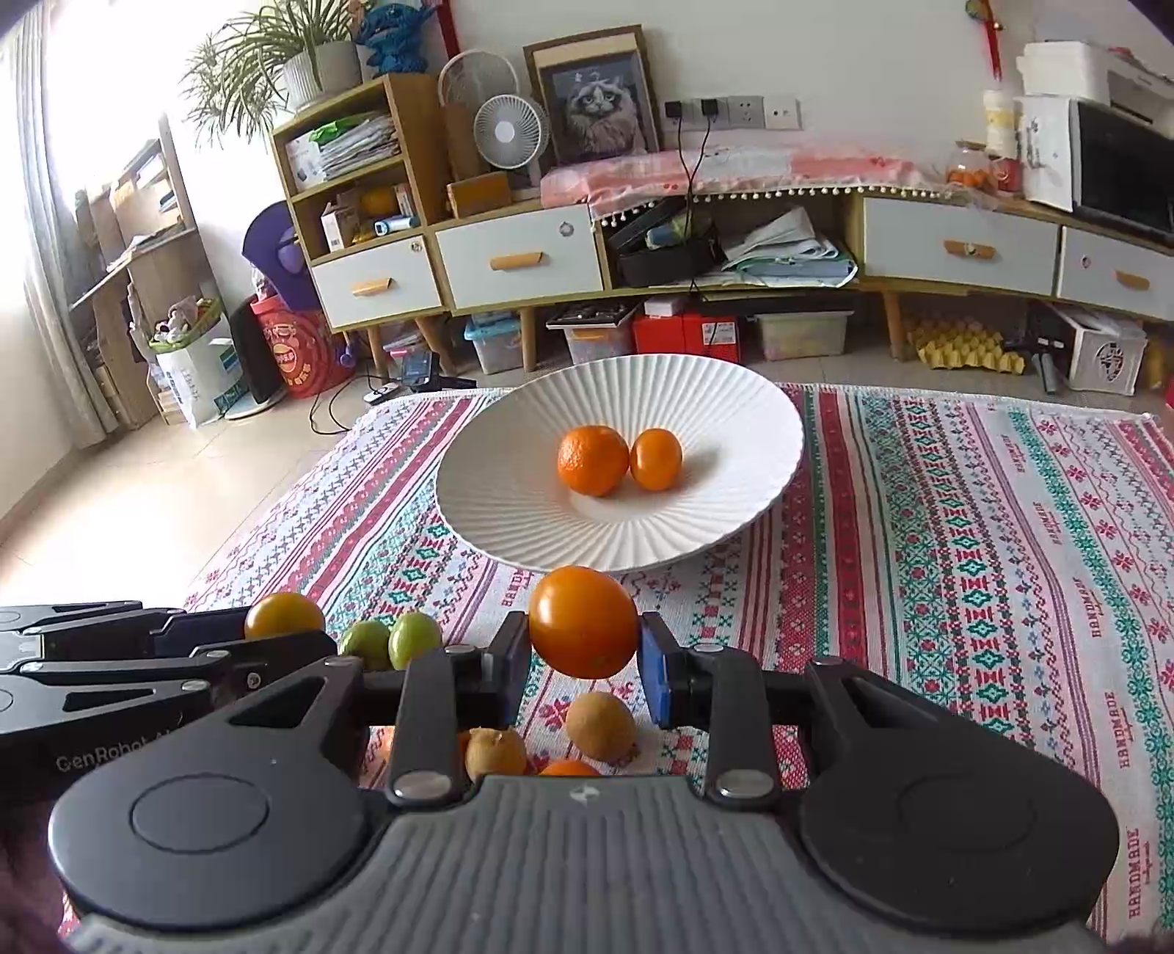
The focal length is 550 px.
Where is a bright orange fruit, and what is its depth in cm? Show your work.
Location: (582, 621)
Edges: (529, 623), (637, 623)
Span in pixels = 637 - 529 = 108 px
Physical span: about 2.3 cm
Depth = focal length * physical span / span in pixels = 550 * 2.3 / 108 = 11.7 cm
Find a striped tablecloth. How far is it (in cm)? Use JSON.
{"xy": [990, 557], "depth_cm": 17.0}
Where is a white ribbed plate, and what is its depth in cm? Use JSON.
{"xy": [513, 470], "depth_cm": 25.4}
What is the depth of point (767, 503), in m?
0.18
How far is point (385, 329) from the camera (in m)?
1.00
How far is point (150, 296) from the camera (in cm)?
106.9
